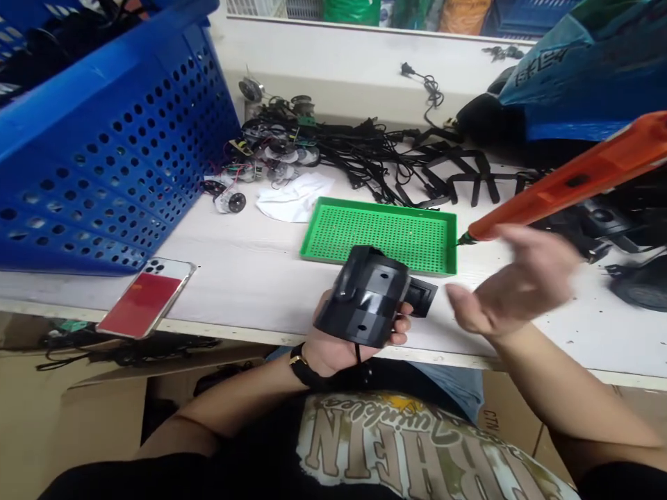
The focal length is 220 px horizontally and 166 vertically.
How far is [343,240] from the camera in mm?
385

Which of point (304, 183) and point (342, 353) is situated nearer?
point (342, 353)

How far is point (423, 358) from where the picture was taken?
12.08 inches

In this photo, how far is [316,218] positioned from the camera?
39.7cm

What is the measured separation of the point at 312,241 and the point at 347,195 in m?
0.142

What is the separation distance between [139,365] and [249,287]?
780 millimetres

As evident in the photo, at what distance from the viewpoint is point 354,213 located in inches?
16.08

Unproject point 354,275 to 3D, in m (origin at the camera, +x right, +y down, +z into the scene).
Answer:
(0.020, 0.032, 0.209)

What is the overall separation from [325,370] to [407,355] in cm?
12.6

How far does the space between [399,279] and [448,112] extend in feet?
2.021

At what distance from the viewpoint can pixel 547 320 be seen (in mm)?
339

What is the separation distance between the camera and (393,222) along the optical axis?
0.401 meters

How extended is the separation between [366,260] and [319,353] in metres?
0.154

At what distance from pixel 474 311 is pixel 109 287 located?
0.485 metres

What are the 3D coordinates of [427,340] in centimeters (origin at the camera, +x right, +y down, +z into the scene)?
(13.8, 17.6, 32.1)

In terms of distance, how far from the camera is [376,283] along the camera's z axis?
0.676ft

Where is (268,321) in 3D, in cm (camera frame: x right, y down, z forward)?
(-9.6, 14.0, 33.3)

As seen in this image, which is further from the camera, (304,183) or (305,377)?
(304,183)

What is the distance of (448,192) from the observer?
17.03 inches

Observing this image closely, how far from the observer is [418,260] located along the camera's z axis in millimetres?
370
